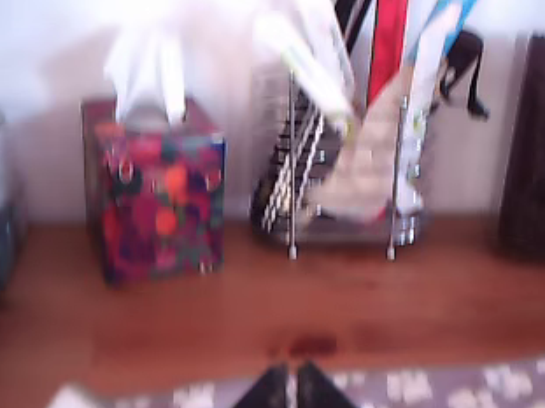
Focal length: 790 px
The range from the camera to the wooden bench near (393, 302) is 24.4 in.
The tissue box near (156, 198) appears at a camera distance of 23.8 in.
In this image, the depth of the point at (535, 114) is roughly 25.0 in.
